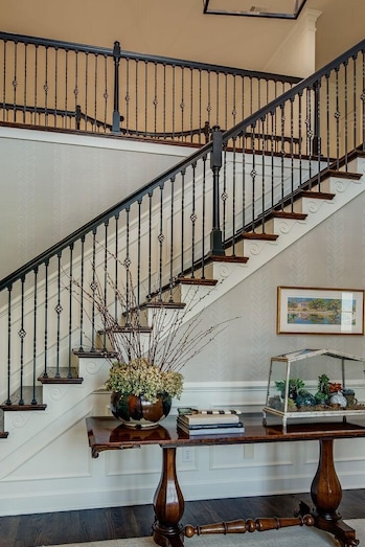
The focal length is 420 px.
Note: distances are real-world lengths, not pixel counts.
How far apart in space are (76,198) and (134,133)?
115 centimetres

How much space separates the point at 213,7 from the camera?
271 inches

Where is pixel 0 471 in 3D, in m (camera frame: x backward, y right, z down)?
(-2.69, -1.28, 1.39)

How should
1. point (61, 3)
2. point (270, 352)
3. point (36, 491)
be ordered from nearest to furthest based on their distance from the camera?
1. point (36, 491)
2. point (270, 352)
3. point (61, 3)

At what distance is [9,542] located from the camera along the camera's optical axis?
231 centimetres

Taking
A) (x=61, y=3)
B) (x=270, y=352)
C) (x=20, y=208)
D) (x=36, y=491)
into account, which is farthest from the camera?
(x=61, y=3)

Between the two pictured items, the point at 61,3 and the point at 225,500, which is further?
the point at 61,3

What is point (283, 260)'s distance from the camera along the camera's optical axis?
11.9 feet

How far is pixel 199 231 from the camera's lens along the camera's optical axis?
192 inches

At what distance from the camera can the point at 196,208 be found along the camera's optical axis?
191 inches

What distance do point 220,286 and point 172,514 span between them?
5.74ft

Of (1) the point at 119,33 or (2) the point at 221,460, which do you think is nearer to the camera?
(2) the point at 221,460

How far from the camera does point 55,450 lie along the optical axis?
9.28 feet

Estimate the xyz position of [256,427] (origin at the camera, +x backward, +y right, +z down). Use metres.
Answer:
(-2.51, 0.45, 0.96)

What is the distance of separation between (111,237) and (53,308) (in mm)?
944

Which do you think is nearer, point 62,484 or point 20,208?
point 62,484

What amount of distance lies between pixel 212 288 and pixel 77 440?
5.09ft

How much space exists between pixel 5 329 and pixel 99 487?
1880 millimetres

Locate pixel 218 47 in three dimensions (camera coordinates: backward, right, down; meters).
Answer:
(-7.65, 0.54, -3.62)

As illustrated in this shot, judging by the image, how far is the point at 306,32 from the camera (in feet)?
22.8

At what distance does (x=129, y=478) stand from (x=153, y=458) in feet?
0.77

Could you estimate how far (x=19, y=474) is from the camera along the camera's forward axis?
8.96 feet

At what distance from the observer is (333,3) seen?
6.85 m
